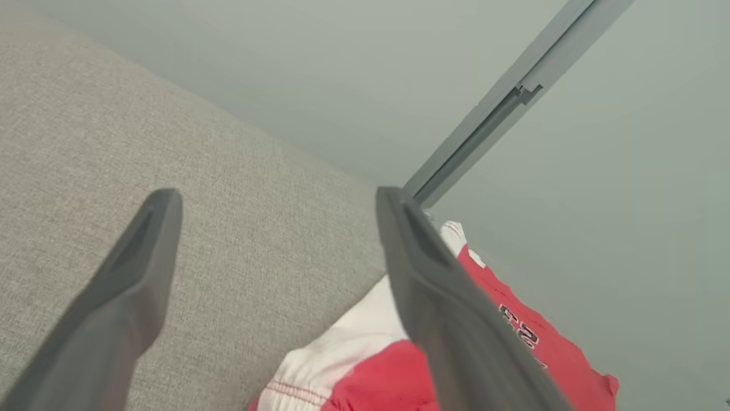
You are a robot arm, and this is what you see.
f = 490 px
What depth would a depth sensor at the camera report for the point at x=728, y=103?
a. 148.9 cm
b. 79.1 cm
b
How far does the point at x=693, y=50 lie from the point of view of this shot?
a. 309.7 cm
b. 150.9 cm
c. 73.5 cm
c
which is nearer, the point at x=556, y=33 or the point at x=419, y=266
a. the point at x=556, y=33
b. the point at x=419, y=266
b
Is the point at x=316, y=213 set back farther from the camera than the point at x=385, y=59?
a. No
b. Yes
a
distance from the point at x=693, y=50 to the point at x=385, y=59?
a. 60.9 cm
b. 43.1 cm
b
Give me the direct distance from the point at x=316, y=213 to the point at x=419, y=266.
a. 28.0 cm
b. 17.4 cm
c. 10.8 cm
d. 45.1 cm
a
